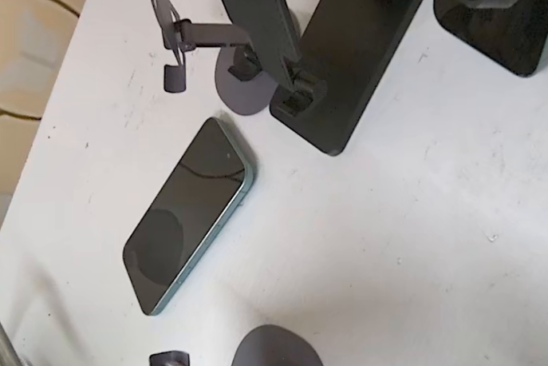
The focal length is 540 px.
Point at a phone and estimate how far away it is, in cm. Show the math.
Position in the image: (208, 182)
Endpoints: (134, 291), (236, 141)
Size in pixels = sqrt((236 - 134)^2 + (291 - 141)^2) = 181 px
Real size: about 14.6 cm
Distance = focal length * real size / size in pixels = 540 * 14.6 / 181 = 43.6 cm
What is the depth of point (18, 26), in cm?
63.4
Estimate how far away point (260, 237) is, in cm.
36.9
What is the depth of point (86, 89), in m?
0.558
